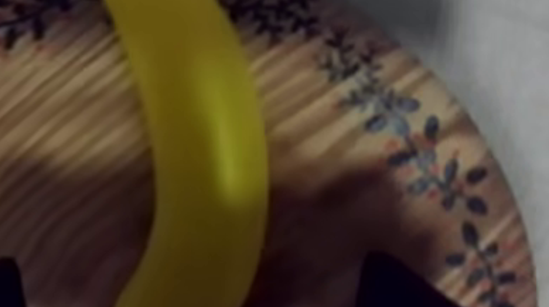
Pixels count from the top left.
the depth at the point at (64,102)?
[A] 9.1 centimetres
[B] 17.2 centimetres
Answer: [B]
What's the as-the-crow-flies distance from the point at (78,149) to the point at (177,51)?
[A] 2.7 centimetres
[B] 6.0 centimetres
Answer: [B]
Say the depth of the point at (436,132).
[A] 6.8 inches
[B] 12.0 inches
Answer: [A]
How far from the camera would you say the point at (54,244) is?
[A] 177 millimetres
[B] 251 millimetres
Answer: [A]
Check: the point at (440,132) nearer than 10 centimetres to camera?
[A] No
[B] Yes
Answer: [A]
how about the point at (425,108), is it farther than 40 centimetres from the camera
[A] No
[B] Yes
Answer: [A]
